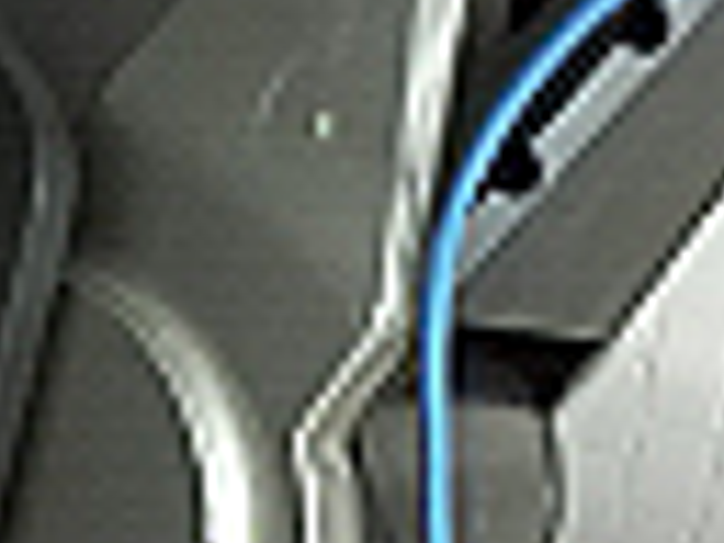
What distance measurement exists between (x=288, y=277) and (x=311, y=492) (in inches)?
1.43

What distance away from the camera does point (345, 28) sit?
0.185 m

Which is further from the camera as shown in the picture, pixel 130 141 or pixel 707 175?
pixel 707 175

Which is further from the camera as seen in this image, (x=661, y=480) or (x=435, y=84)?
(x=661, y=480)

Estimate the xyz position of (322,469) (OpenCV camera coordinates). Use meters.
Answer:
(-0.007, 0.033, 0.172)

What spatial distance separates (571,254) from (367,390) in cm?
5.8

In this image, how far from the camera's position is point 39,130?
0.174 metres

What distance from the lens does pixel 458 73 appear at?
184 millimetres

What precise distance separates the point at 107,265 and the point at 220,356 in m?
0.028

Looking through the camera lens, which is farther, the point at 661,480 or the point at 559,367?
the point at 661,480

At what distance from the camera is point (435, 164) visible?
0.585 ft

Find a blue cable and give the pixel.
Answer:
(446,390)

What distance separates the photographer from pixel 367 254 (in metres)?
0.173

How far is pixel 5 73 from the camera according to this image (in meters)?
0.175

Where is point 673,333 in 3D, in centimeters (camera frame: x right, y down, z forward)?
(29.7, 6.6, 110.5)

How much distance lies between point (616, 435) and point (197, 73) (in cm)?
109.4

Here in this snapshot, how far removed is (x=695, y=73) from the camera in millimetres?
204

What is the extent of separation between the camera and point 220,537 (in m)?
0.168
